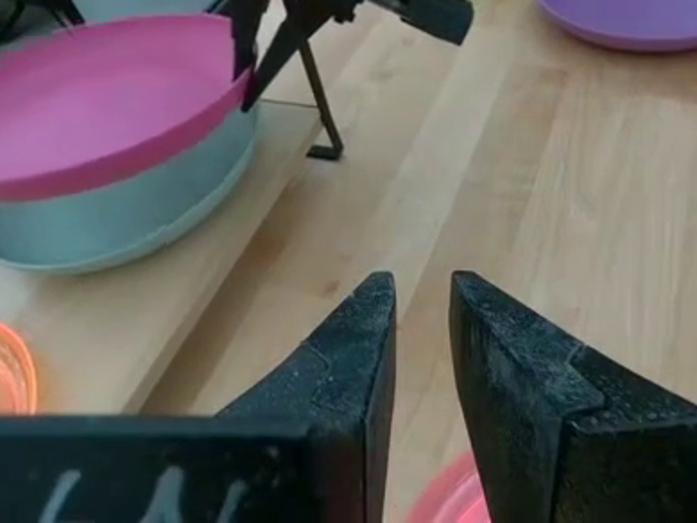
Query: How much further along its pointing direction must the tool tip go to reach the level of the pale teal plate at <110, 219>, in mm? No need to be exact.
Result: ~235 mm
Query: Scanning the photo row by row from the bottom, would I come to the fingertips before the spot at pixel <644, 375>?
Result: No
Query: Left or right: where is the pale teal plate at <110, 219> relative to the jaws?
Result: Left
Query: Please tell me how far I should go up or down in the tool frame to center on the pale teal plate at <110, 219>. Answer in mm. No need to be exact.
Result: Down: 74 mm
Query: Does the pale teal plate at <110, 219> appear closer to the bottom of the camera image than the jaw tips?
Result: No
